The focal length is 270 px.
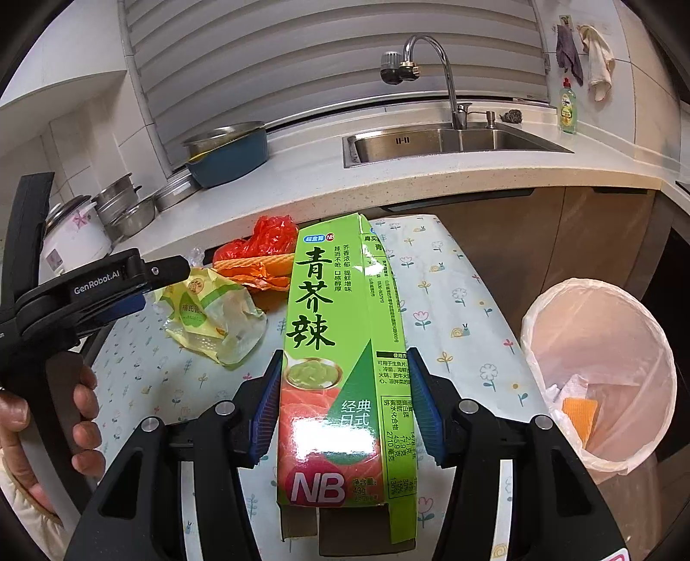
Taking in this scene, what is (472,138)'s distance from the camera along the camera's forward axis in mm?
701

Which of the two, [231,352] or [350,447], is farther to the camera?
[231,352]

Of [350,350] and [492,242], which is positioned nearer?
[350,350]

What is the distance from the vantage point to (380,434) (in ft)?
0.287

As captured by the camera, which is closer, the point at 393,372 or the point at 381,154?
the point at 393,372

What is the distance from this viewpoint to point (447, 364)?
212mm

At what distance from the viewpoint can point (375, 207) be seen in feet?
1.367

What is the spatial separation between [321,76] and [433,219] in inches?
28.96

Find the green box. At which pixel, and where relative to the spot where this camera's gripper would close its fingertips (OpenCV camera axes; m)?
[341,345], offset (-0.003, -0.013, -0.018)

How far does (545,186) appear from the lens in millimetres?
369

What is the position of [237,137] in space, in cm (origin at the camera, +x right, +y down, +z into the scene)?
(-29.6, -41.3, 59.6)

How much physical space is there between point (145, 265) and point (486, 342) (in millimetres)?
271

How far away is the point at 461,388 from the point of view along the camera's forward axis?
19.2 cm

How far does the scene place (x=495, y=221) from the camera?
440mm

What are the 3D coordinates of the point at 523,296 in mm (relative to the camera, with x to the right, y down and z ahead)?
(451, 14, 575)

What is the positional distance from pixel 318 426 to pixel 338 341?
0.121 ft

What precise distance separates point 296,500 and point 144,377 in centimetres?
33.8

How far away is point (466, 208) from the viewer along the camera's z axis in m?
0.423
